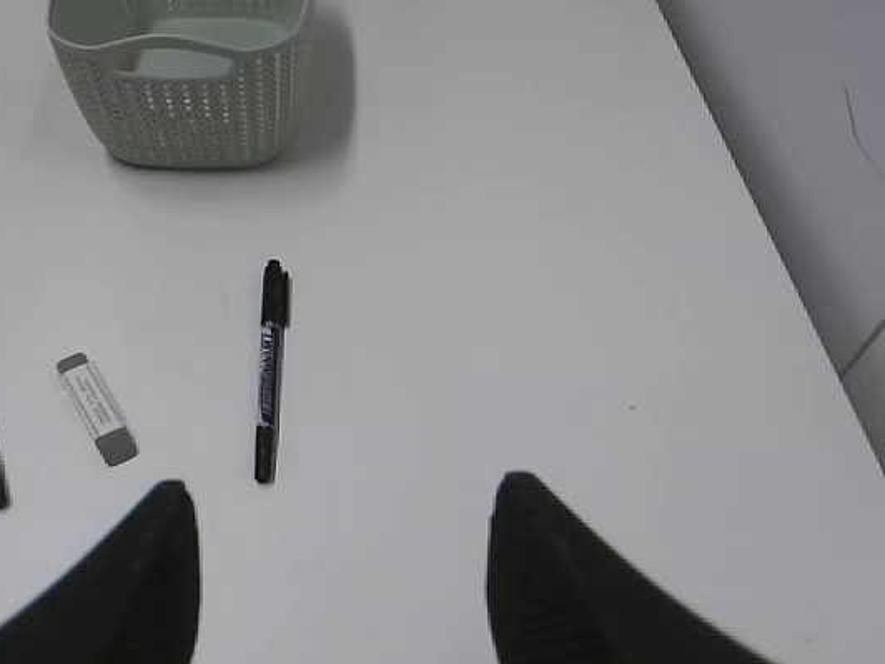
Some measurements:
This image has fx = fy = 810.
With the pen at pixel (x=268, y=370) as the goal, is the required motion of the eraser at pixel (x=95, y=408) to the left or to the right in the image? right
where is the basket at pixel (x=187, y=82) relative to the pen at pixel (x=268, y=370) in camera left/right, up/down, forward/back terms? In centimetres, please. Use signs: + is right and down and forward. (-4.9, -15.8, 4.2)
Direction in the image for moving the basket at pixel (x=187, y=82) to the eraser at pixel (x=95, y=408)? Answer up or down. down
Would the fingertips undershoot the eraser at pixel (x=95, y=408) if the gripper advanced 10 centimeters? Yes.
